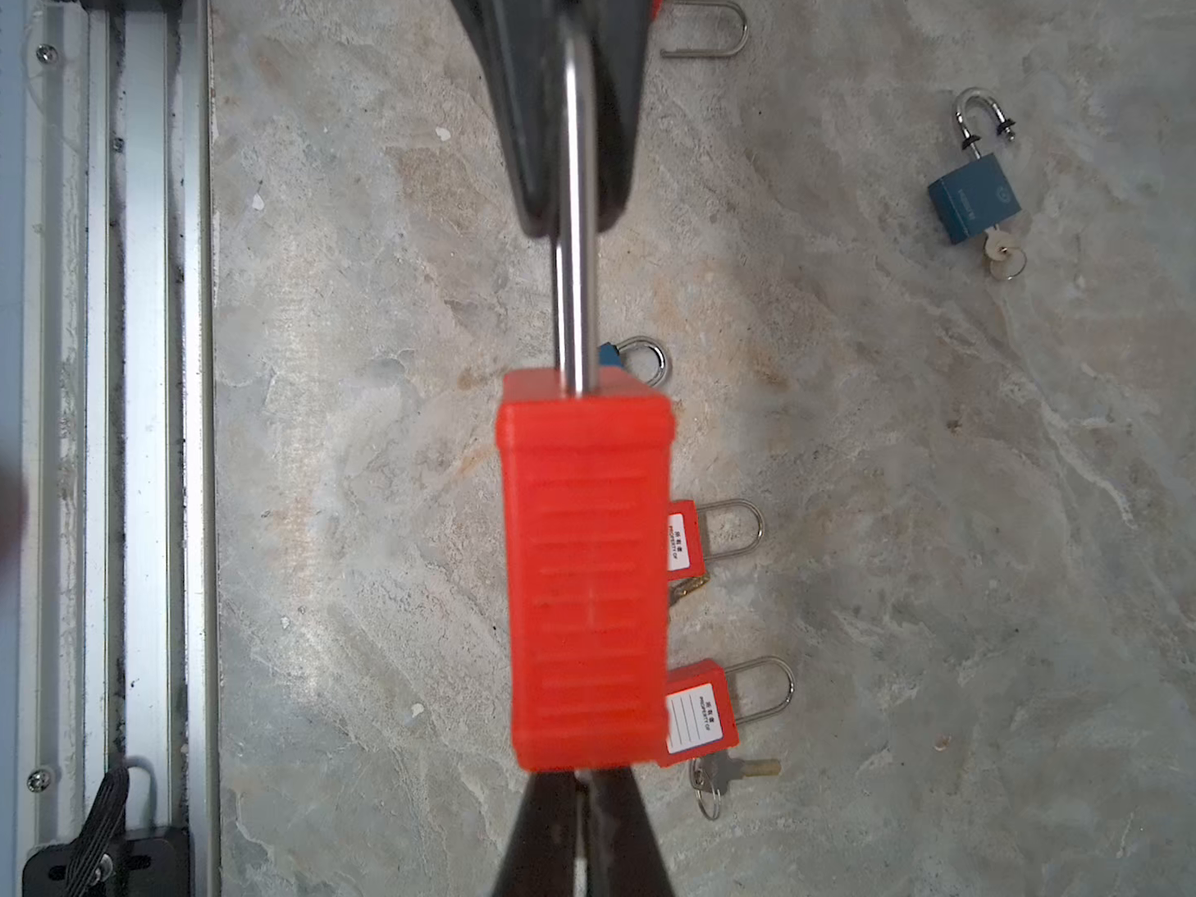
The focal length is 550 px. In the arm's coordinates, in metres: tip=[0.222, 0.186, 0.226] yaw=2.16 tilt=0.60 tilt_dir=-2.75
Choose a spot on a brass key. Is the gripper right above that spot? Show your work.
Brass key: at (690, 586)
Going straight down, the gripper lands at: (507, 586)
Offset right in the image ≈ 0.103 m
Offset up in the image ≈ 0.000 m
Image right, in the arm's axes = (cos(yaw), sin(yaw)) = (cos(2.16), sin(2.16)) = (-0.556, 0.831)
Image up, in the arm's axes = (-sin(yaw), cos(yaw)) = (-0.831, -0.556)
Move = offset right × image right + offset up × image up = 0.103 × (-0.556, 0.831) + 0.000 × (-0.831, -0.556) = (-0.057, 0.086) m
New position = tip + move = (0.222, 0.186) + (-0.057, 0.086) = (0.165, 0.272) m
Distance to move = √((-0.057)² + 0.086²) = 0.103 m
Lined up (within 0.02 m)? 0.103 ≥ 0.02, so no
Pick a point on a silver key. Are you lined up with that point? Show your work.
Silver key: at (732, 768)
Going straight down, the gripper lands at: (507, 586)
Offset right in the image ≈ 0.128 m
Offset up in the image ≈ -0.096 m
Image right, in the arm's axes = (cos(yaw), sin(yaw)) = (cos(2.16), sin(2.16)) = (-0.556, 0.831)
Image up, in the arm's axes = (-sin(yaw), cos(yaw)) = (-0.831, -0.556)
Move = offset right × image right + offset up × image up = 0.128 × (-0.556, 0.831) + (-0.096) × (-0.831, -0.556) = (0.009, 0.160) m
New position = tip + move = (0.222, 0.186) + (0.009, 0.160) = (0.231, 0.346) m
Distance to move = √(0.009² + 0.160²) = 0.160 m
Lined up (within 0.02 m)? 0.160 ≥ 0.02, so no
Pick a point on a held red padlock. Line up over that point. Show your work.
Held red padlock: at (587, 569)
Going straight down, the gripper lands at: (507, 586)
Offset right in the image ≈ -0.002 m
Offset up in the image ≈ 0.034 m
Image right, in the arm's axes = (cos(yaw), sin(yaw)) = (cos(2.16), sin(2.16)) = (-0.556, 0.831)
Image up, in the arm's axes = (-sin(yaw), cos(yaw)) = (-0.831, -0.556)
Move = offset right × image right + offset up × image up = -0.002 × (-0.556, 0.831) + 0.034 × (-0.831, -0.556) = (-0.027, -0.021) m
New position = tip + move = (0.222, 0.186) + (-0.027, -0.021) = (0.195, 0.165) m
Distance to move = √((-0.027)² + (-0.021)²) = 0.034 m
Lined up before moving (within 0.02 m)? 0.034 ≥ 0.02, so no
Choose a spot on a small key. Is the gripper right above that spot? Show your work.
Small key: at (1001, 253)
Going straight down, the gripper lands at: (507, 586)
Offset right in the image ≈ 0.308 m
Offset up in the image ≈ 0.190 m
Image right, in the arm's axes = (cos(yaw), sin(yaw)) = (cos(2.16), sin(2.16)) = (-0.556, 0.831)
Image up, in the arm's axes = (-sin(yaw), cos(yaw)) = (-0.831, -0.556)
Move = offset right × image right + offset up × image up = 0.308 × (-0.556, 0.831) + 0.190 × (-0.831, -0.556) = (-0.329, 0.150) m
New position = tip + move = (0.222, 0.186) + (-0.329, 0.150) = (-0.107, 0.336) m
Distance to move = √((-0.329)² + 0.150²) = 0.362 m
Lined up (within 0.02 m)? 0.362 ≥ 0.02, so no
